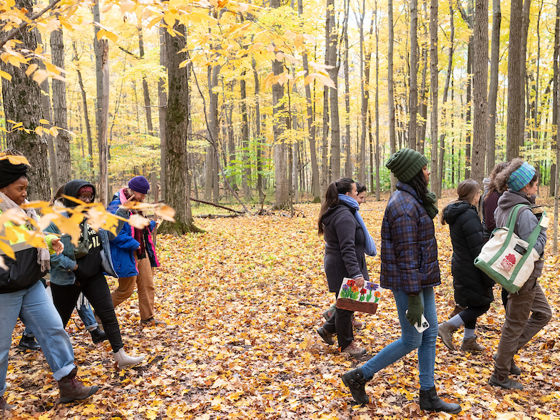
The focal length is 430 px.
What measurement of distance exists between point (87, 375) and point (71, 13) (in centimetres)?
342

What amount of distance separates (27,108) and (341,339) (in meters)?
5.15

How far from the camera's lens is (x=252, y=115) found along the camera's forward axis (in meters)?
26.7

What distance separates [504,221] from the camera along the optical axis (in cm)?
377

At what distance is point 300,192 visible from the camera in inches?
1217

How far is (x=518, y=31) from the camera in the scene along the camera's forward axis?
22.9 feet

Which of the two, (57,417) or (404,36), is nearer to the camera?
(57,417)

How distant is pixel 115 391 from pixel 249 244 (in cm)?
675

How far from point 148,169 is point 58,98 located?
538 inches

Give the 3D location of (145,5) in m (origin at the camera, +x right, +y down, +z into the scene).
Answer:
(-0.85, -1.32, 2.94)

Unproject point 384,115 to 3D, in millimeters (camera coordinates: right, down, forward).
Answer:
(9833, -8812, 39253)

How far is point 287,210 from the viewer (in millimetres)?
16109

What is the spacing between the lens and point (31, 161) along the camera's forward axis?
20.7 feet

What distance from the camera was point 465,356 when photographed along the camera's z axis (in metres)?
4.58

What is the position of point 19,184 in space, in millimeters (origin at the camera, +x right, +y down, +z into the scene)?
(-2039, -199, 3730)

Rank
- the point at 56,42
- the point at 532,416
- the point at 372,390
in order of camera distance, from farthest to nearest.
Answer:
the point at 56,42 → the point at 372,390 → the point at 532,416

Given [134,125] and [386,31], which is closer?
[386,31]

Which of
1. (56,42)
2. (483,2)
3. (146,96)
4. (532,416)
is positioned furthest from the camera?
(146,96)

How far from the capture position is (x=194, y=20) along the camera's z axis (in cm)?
310

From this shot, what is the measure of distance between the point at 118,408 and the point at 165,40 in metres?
9.57

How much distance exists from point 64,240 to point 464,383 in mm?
4137

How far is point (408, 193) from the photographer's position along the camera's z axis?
3385mm
